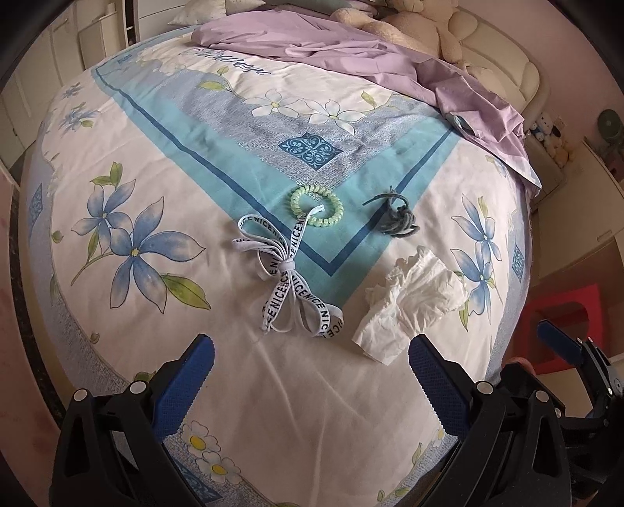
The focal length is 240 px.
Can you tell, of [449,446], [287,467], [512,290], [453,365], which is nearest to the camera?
[453,365]

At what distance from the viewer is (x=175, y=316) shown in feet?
0.646

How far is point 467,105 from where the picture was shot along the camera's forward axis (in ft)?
1.497

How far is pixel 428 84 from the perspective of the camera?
1.724 ft

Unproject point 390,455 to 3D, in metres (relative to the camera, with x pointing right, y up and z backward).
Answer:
(0.077, -0.184, -0.174)

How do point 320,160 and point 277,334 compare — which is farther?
point 320,160

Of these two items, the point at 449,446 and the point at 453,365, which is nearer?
the point at 453,365

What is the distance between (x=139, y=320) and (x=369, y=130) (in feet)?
1.483

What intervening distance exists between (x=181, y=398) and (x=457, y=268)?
0.306 metres

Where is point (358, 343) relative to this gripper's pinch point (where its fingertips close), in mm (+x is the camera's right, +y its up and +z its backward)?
(38, -26, -55)

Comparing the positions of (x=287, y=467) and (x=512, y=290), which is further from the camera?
(x=512, y=290)

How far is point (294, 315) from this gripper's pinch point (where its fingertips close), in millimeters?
87

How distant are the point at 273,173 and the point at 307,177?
0.140 feet

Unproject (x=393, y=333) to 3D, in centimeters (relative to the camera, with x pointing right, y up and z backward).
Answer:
(6.9, -5.5, -19.2)

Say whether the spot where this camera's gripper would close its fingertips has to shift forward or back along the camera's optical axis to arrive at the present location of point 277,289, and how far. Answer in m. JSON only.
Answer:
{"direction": "forward", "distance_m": 0.065}

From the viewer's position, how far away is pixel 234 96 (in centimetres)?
35.7

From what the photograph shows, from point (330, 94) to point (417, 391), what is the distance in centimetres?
53.7

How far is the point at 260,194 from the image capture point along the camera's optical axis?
0.260 m

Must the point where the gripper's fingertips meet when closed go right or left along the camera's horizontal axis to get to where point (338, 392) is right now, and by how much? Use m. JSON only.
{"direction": "right", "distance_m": 0.024}

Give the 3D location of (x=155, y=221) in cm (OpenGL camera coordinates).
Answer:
(-17.6, 5.3, -22.5)

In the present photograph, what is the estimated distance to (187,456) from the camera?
0.154 m

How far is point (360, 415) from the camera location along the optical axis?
18.3 cm

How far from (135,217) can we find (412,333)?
0.319 metres

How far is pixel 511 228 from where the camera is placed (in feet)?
1.302

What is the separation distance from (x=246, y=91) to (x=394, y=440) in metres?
0.590

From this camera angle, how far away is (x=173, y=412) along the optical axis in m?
0.065

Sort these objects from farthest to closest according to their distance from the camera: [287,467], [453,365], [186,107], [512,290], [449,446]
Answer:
[512,290]
[186,107]
[449,446]
[287,467]
[453,365]
